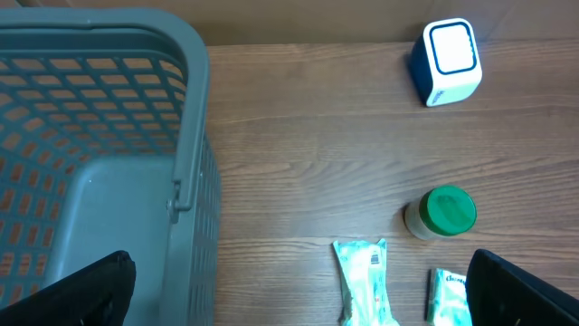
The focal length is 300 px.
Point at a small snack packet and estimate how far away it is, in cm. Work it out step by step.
Pixel: (360, 254)
Edge pixels: (341, 286), (386, 281)
Apparent size = √((386 − 341)² + (286 − 281)²) = 45 px
Physical size ≈ 6.3 cm
Distance from the camera = focal length × physical size ÷ apparent size = 300 × 6.3 ÷ 45 = 42.0 cm
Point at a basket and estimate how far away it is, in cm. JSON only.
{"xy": [111, 181], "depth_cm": 47.8}
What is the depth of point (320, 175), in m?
0.49
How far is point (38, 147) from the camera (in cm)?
39.0
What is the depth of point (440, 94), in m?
0.50
